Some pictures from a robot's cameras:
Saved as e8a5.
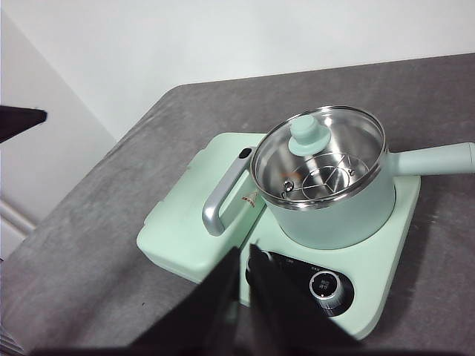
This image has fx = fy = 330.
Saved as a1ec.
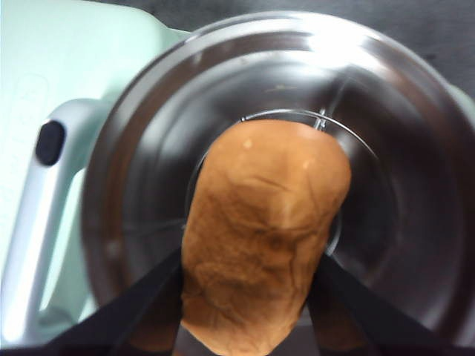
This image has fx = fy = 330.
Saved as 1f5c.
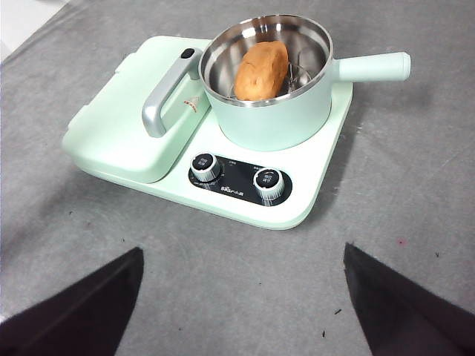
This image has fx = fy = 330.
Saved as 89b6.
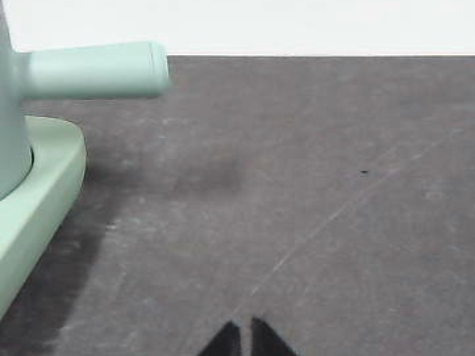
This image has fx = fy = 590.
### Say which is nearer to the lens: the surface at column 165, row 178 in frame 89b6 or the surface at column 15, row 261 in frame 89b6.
the surface at column 15, row 261 in frame 89b6

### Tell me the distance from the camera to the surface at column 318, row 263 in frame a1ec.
10.3 centimeters

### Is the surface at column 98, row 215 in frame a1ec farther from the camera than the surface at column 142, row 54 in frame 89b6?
nope

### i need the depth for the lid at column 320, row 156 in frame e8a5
36.6 centimeters

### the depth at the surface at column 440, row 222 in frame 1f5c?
37.9 centimeters

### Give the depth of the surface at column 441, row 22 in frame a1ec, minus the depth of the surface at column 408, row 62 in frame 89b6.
-45.8 centimeters

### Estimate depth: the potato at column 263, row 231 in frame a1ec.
8.8 centimeters

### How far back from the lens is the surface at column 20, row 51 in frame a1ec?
20.8 centimeters

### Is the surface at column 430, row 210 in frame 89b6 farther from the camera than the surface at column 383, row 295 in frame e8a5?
yep

